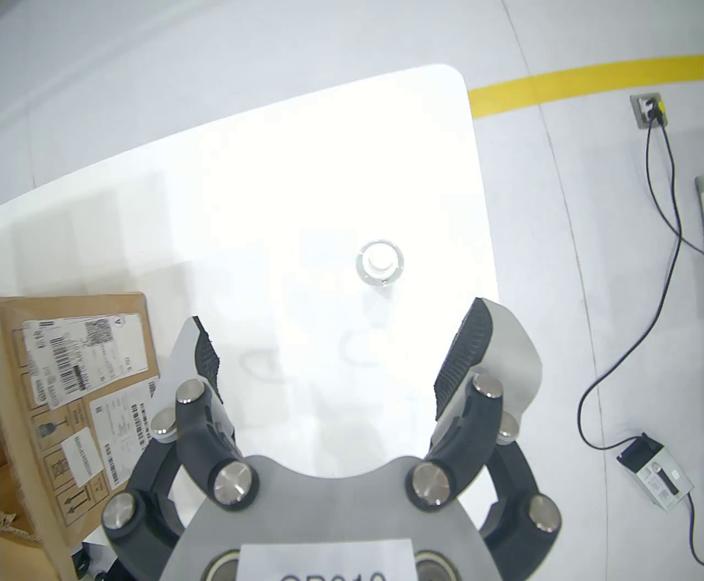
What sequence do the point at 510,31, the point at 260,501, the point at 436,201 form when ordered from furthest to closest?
the point at 510,31, the point at 436,201, the point at 260,501

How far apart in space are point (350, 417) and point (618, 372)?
1030mm

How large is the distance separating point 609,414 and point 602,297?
38.7 centimetres

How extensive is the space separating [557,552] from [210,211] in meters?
1.493

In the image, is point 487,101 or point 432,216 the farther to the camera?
point 487,101

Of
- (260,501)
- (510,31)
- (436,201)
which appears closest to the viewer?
(260,501)

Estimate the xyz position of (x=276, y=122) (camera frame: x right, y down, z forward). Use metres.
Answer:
(-0.079, -0.197, 0.304)

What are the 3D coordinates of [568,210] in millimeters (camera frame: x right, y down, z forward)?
(744, -268, 834)

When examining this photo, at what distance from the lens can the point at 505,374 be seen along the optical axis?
0.074 m

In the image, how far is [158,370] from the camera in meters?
0.352

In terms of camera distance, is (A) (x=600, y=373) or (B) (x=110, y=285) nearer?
(B) (x=110, y=285)

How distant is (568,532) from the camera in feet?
2.805

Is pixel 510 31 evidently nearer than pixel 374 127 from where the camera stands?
No

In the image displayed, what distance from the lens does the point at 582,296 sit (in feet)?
2.738

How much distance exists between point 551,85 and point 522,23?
0.810 ft

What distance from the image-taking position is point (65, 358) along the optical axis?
240 mm

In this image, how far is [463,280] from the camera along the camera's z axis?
0.969ft

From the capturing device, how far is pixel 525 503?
6.3 centimetres

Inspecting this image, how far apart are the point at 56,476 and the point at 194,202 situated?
11.92 inches

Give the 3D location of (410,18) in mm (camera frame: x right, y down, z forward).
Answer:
(237, -967, 861)

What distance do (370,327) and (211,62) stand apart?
1248 millimetres

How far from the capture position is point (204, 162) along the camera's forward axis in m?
0.319

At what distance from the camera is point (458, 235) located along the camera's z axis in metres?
0.292
